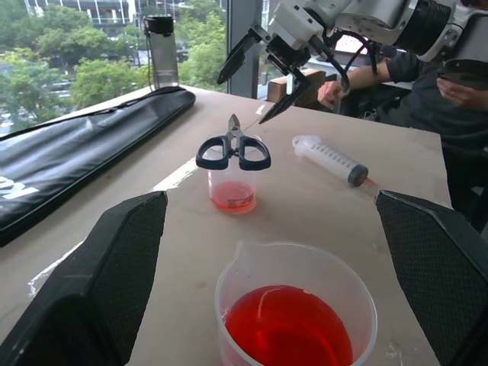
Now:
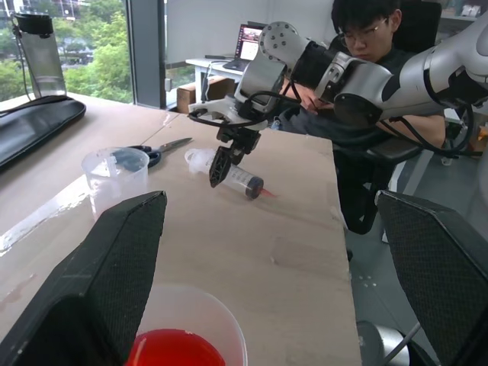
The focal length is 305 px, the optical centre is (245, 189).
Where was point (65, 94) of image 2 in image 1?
[178, 85]
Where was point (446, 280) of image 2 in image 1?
on the gripper
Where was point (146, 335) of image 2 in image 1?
[269, 288]
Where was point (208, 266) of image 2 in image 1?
[312, 244]
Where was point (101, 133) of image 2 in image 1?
[209, 120]
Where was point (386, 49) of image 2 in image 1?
out of view
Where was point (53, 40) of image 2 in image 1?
[172, 38]
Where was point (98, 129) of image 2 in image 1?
[206, 115]
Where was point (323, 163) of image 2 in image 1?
[431, 157]
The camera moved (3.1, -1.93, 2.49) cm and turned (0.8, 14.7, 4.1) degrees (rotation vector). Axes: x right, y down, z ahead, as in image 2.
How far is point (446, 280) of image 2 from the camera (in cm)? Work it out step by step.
Match in image 1: it moves with the camera, so can't triangulate
Depth ≈ 6.8 cm
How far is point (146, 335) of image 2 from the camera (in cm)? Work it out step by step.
Match in image 1: (269, 288)
Lens distortion: small
With the camera's turn undone = (269, 288) rotated by (-0.8, -14.7, -4.1) degrees = (197, 295)
Disparity in x = 197 − 146 = 51 px
Pixels from centre = 197 − 245 = -48 px
Depth = (focal length × move right − pixels from centre × move ahead) / disparity = (305 × 3.1 − (-48) × 2.49) / 51 = (945.5 − (-119.52)) / 51 = 1065.02 / 51 = 20.9 cm
